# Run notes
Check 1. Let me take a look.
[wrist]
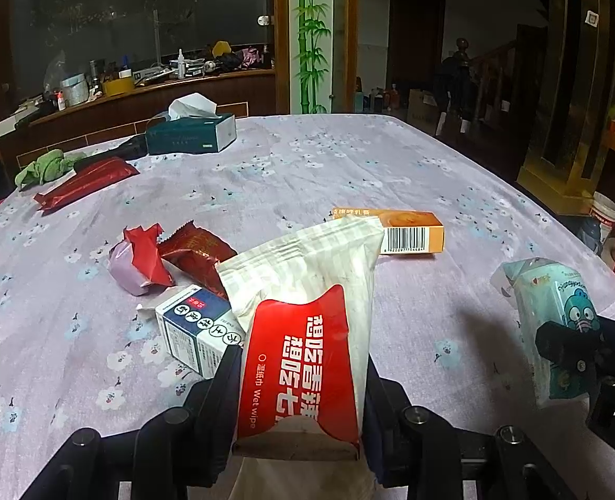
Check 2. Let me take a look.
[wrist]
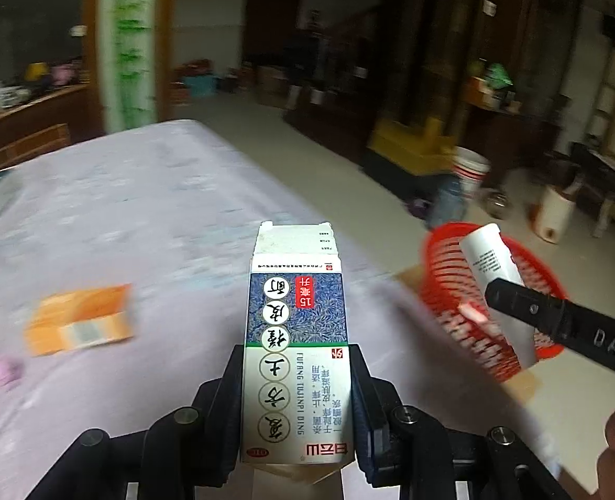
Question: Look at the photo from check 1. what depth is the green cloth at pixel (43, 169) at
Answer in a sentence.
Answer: The green cloth at pixel (43, 169) lies at roughly 44.8 cm from the camera.

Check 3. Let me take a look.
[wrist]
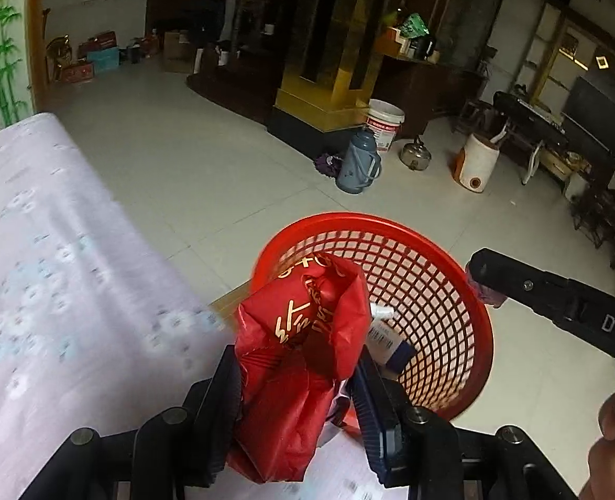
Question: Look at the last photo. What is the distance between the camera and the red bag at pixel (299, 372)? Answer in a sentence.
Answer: The red bag at pixel (299, 372) is at a depth of 9.7 cm.

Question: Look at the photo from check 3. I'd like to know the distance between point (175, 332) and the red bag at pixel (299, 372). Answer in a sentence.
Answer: Point (175, 332) and the red bag at pixel (299, 372) are 14.9 cm apart.

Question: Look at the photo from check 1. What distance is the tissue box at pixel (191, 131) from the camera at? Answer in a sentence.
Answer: Looking through the camera, the tissue box at pixel (191, 131) is about 49.1 cm away.

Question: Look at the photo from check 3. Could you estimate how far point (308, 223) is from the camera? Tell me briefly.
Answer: The photo places point (308, 223) at a depth of 28.9 cm.

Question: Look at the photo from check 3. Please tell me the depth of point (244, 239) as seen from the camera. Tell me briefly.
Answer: In camera coordinates, point (244, 239) has a depth of 139.8 cm.

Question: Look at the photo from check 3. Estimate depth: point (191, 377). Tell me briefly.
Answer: The depth at point (191, 377) is 19.1 cm.

